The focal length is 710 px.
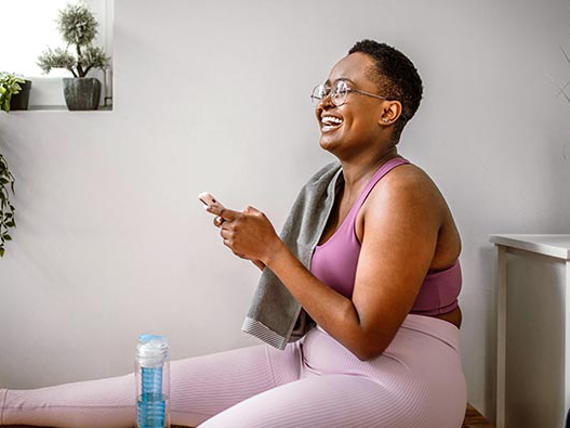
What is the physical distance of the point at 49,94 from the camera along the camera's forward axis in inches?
79.5

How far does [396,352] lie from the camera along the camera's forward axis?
4.59ft

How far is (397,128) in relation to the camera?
1.56 metres

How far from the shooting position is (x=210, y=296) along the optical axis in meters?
2.00

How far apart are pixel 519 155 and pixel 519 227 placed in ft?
0.67

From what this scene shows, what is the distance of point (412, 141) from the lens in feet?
6.63

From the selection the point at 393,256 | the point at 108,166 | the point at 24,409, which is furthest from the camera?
the point at 108,166

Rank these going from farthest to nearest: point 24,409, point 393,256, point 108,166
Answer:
1. point 108,166
2. point 24,409
3. point 393,256

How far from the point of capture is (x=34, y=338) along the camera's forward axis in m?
1.98

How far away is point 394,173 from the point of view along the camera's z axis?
1444 mm

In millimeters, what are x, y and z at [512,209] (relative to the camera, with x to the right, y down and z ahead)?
(650, -12, 2058)

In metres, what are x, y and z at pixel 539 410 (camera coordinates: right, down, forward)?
(0.62, 0.48, 1.76)

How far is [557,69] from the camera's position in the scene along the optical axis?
206cm

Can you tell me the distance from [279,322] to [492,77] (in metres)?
0.97

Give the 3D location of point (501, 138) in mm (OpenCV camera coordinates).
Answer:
(616, -216, 2045)

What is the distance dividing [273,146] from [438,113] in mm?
479

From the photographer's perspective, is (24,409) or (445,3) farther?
(445,3)

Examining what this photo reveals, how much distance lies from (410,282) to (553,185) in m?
0.94

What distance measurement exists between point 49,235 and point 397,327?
1.08 metres

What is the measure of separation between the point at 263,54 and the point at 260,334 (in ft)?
2.66

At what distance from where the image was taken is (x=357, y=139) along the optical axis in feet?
5.05

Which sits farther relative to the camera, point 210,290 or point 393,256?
point 210,290

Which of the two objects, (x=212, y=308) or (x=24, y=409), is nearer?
(x=24, y=409)
